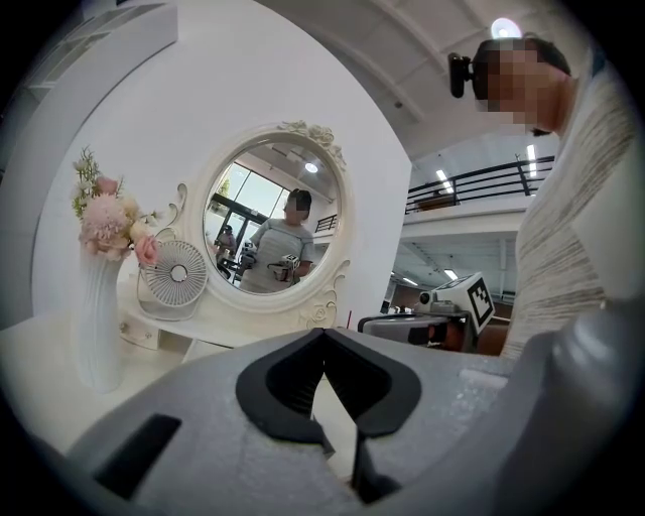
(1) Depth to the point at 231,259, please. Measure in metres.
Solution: 0.435 metres or so.
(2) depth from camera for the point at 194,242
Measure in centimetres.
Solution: About 33.6 centimetres.
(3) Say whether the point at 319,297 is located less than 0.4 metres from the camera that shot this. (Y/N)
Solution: N.
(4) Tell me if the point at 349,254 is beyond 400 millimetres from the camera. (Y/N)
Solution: Y.
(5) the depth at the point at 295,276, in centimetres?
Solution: 52.3 centimetres, roughly.
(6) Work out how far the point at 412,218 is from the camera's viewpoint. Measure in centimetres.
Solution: Depth: 285.7 centimetres.
